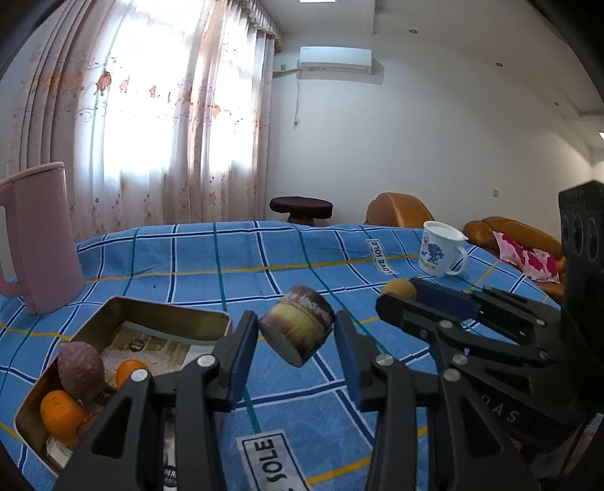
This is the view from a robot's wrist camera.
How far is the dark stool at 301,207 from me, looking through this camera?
Looks like 2.04 metres.
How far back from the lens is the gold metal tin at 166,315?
Depth: 0.21 metres.
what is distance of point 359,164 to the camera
About 2.30 metres.
